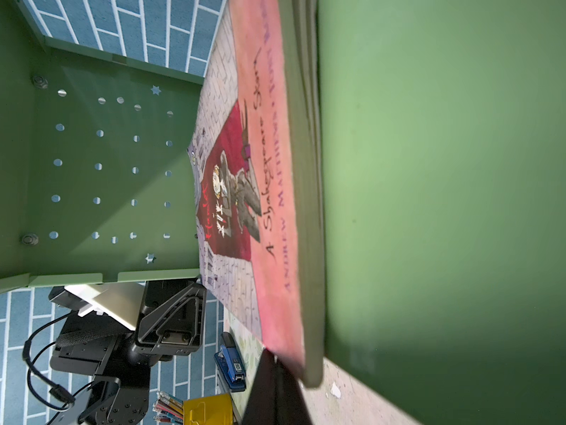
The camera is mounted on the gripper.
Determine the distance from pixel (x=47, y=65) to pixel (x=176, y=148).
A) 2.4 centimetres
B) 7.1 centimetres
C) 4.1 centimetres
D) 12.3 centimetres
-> D
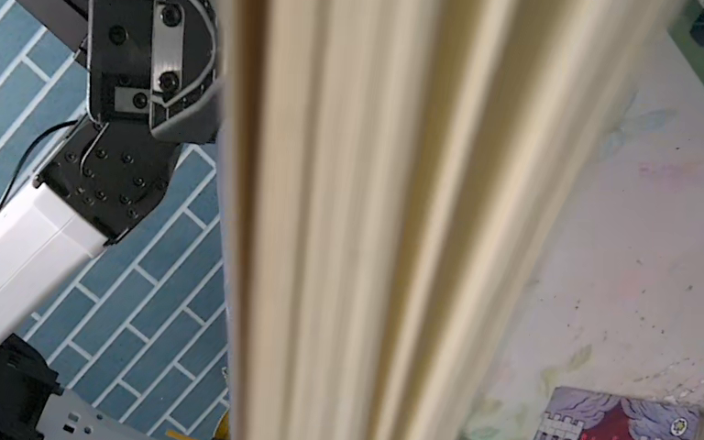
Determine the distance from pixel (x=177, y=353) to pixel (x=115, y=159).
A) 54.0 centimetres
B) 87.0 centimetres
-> A
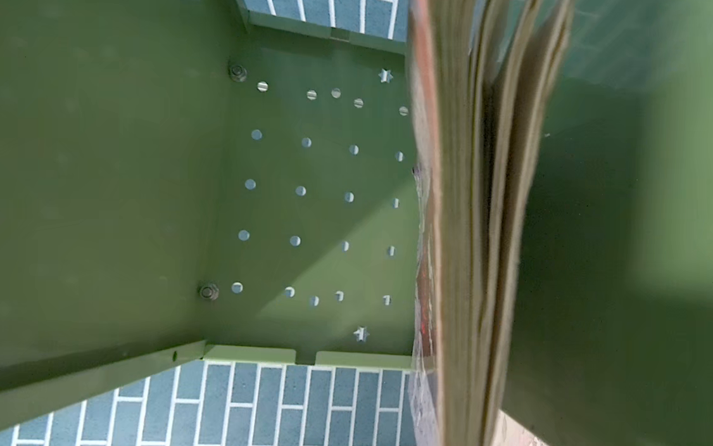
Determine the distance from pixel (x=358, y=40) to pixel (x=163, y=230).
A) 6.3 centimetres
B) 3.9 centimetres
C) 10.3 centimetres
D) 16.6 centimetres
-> D
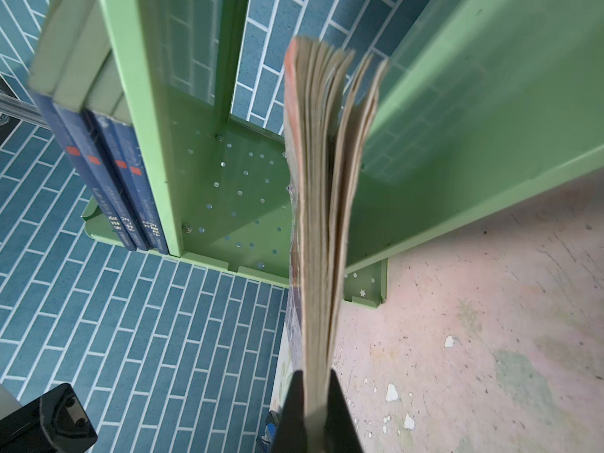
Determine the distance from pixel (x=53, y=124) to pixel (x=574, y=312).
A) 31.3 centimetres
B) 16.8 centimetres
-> A
